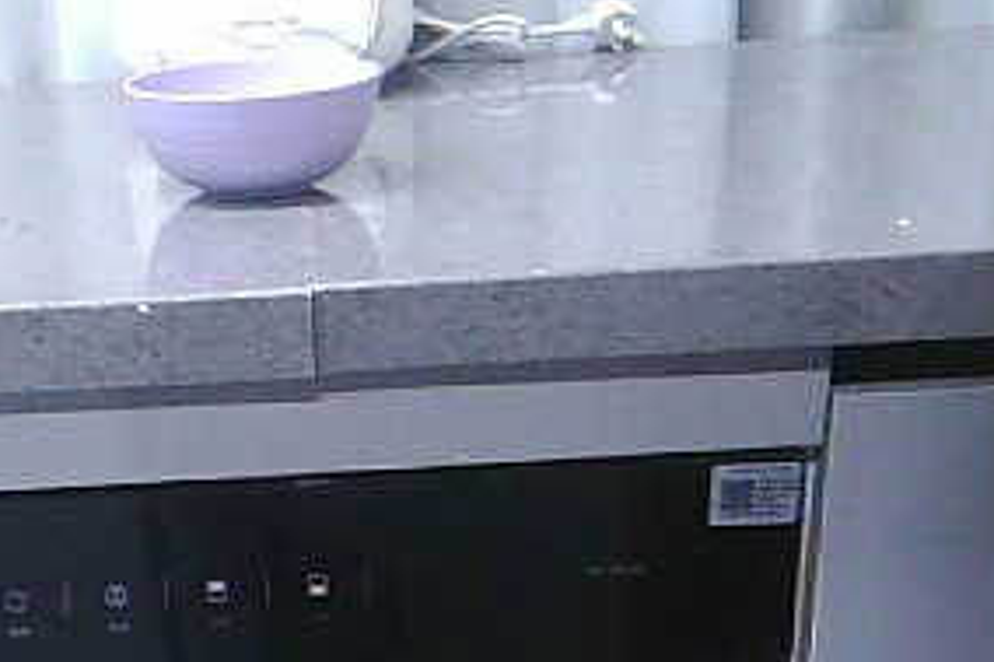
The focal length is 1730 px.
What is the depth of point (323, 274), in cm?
76.2
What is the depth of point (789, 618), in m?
0.822
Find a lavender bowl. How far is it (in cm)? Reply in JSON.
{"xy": [239, 127], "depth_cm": 86.1}
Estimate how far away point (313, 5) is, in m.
1.131
